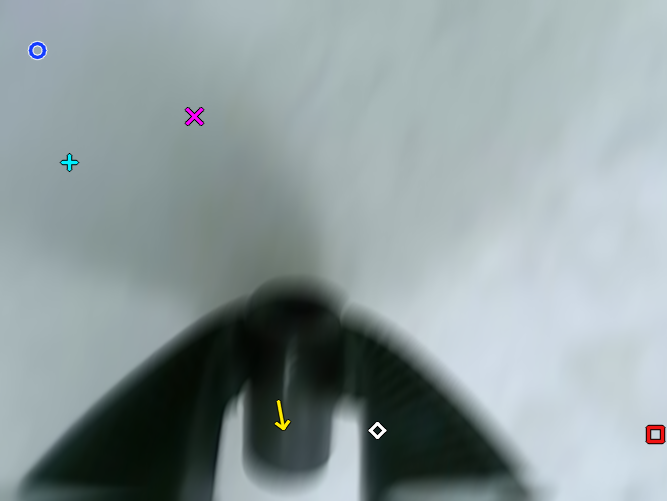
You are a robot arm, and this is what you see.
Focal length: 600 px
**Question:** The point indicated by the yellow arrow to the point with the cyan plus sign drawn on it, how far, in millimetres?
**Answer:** I get 68 mm.

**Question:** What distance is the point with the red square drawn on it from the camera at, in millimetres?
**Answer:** Roughly 155 mm from the viewpoint.

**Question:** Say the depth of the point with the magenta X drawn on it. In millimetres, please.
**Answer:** Estimated at 117 mm.

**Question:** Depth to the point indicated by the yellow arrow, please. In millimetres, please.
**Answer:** 120 mm.

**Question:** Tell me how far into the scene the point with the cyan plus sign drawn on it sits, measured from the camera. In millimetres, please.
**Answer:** 119 mm, roughly.

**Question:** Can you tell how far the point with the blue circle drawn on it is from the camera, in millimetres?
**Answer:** Somewhere near 111 mm.

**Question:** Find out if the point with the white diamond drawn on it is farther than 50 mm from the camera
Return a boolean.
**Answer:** True

